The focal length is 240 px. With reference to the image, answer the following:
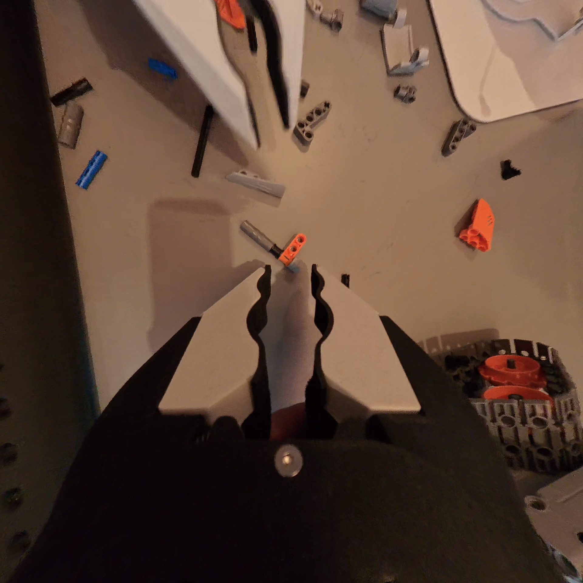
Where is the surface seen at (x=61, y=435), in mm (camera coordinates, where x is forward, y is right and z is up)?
(126, -118, -74)

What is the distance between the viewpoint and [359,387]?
6.8cm

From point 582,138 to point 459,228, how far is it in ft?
0.543

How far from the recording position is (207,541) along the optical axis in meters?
0.040

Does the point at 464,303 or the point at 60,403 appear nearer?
the point at 60,403

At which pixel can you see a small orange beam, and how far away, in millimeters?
[293, 247], 170 millimeters

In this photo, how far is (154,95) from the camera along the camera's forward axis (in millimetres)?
152

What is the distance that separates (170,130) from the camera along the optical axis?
6.07 inches

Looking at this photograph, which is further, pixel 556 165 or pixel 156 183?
pixel 556 165

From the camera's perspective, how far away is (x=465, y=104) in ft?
0.649

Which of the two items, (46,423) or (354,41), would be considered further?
(354,41)

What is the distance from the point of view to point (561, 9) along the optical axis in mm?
215

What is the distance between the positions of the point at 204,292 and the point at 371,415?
127 millimetres

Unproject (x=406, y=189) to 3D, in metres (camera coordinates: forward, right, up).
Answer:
(0.191, 0.090, 0.079)

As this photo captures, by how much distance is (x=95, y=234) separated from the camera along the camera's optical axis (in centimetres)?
14.5

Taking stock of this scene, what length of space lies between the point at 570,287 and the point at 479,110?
181mm

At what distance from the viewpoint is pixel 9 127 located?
122mm

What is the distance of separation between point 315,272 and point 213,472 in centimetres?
9.3

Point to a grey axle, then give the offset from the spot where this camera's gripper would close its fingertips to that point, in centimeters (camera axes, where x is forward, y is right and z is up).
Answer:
[258,235], offset (1.0, -2.2, 2.3)
